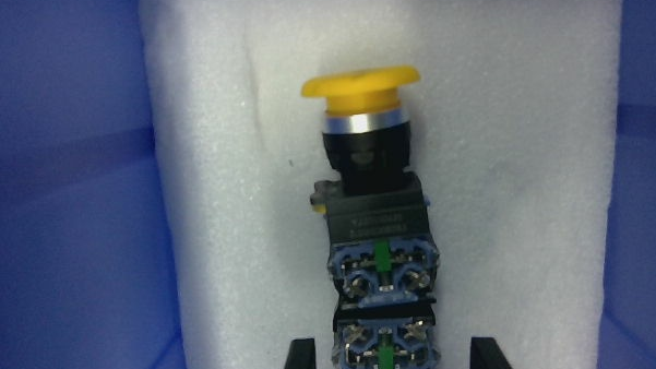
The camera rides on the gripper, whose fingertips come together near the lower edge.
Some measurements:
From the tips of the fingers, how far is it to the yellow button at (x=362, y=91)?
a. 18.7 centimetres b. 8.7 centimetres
b
